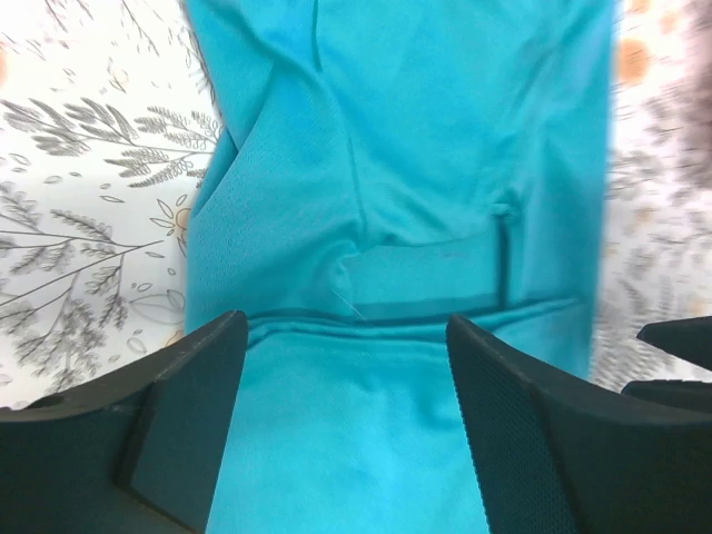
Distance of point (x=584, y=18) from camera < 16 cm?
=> no
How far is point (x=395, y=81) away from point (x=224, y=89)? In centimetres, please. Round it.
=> 8 cm
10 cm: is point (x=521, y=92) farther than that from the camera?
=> yes
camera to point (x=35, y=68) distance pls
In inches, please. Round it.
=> 7 in
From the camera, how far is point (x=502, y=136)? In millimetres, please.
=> 240 mm
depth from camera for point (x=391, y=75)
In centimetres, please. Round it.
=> 21 cm
